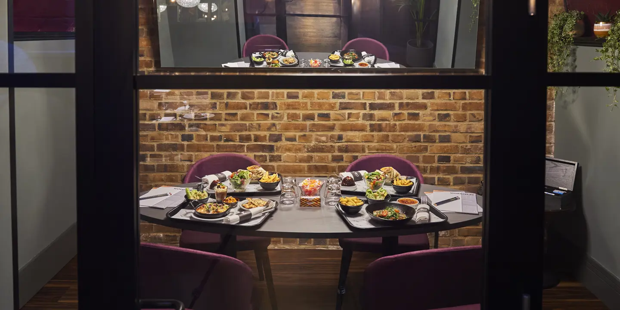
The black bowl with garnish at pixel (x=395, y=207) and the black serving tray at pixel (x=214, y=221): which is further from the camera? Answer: the black bowl with garnish
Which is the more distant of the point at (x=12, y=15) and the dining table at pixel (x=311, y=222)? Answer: the dining table at pixel (x=311, y=222)
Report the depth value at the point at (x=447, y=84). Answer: approximately 1.52 m
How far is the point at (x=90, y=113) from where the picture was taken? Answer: approximately 1.50 m
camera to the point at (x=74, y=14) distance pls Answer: approximately 1.51 m
